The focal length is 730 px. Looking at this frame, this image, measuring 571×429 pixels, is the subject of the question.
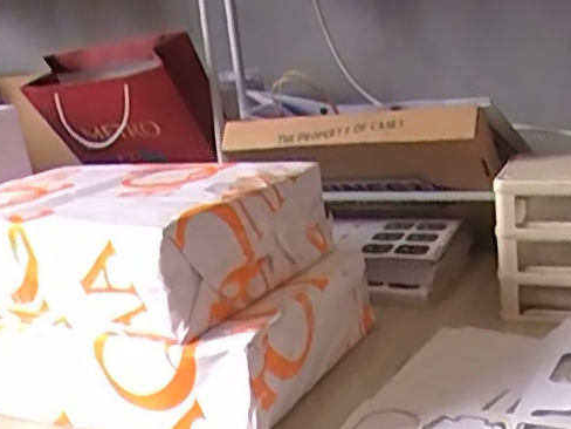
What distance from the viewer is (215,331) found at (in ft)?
2.412

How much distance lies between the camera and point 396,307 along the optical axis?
0.990 meters

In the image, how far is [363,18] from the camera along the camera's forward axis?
1346 mm

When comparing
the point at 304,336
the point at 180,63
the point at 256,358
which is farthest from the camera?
the point at 180,63

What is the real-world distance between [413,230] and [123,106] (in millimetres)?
538

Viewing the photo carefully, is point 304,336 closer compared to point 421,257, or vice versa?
point 304,336

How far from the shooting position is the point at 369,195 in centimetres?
119.0

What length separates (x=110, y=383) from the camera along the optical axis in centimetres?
76.8

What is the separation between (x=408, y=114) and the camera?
3.303ft

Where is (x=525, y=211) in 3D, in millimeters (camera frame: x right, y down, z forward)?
(303, -4, 916)

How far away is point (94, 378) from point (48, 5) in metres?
1.059

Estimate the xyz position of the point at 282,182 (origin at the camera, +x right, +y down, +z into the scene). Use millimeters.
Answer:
(-4, -39, 886)

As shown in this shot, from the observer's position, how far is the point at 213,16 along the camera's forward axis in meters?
1.235

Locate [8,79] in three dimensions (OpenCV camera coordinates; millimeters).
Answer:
(-596, -291, 1574)

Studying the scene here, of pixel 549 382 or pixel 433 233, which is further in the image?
pixel 433 233

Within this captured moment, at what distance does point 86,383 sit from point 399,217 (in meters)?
0.611

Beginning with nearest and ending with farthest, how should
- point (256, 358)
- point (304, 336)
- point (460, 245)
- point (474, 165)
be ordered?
point (256, 358)
point (304, 336)
point (474, 165)
point (460, 245)

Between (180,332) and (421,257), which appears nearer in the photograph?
(180,332)

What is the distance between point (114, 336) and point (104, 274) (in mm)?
67

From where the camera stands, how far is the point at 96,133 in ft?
4.227

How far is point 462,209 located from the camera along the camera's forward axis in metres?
1.086

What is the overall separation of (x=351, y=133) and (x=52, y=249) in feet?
1.480

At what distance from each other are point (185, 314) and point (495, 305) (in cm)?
48.1
